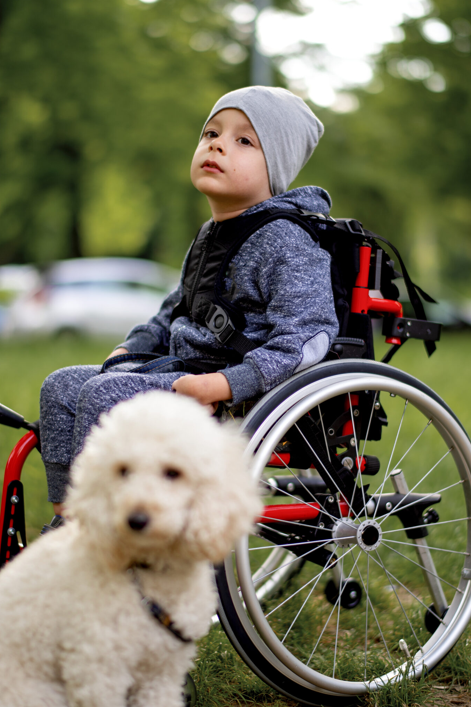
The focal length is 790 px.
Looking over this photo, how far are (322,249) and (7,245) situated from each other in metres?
17.4

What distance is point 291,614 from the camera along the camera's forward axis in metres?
2.92

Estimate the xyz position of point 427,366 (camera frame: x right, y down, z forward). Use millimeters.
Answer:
(2541, 178, 10426)

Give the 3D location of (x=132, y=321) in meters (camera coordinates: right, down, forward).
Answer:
(-2.00, -0.63, 15.33)

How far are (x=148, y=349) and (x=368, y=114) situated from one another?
48.8 ft

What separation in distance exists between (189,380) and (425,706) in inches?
48.5

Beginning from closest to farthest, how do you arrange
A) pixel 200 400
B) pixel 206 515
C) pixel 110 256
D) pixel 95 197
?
pixel 206 515
pixel 200 400
pixel 95 197
pixel 110 256

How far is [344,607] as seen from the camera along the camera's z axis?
260 centimetres

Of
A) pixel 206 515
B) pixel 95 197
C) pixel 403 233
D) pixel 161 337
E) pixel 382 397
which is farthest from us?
pixel 403 233

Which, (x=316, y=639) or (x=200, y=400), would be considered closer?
(x=200, y=400)

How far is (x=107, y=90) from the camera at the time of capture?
1149 centimetres

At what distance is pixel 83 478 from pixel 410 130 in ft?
45.1

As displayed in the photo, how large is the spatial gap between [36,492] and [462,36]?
10612 mm

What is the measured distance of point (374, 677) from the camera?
96.7 inches

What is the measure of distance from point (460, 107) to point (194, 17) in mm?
4695

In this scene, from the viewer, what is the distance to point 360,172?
56.9 feet

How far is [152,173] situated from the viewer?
14137mm

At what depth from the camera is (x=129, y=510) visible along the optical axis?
1.51 m

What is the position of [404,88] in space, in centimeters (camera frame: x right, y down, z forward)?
(294, -461, 1371)

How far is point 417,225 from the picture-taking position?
70.4ft

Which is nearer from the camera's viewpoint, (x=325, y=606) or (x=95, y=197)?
(x=325, y=606)

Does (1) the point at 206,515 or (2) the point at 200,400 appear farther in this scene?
(2) the point at 200,400

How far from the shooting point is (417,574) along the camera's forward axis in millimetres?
3543
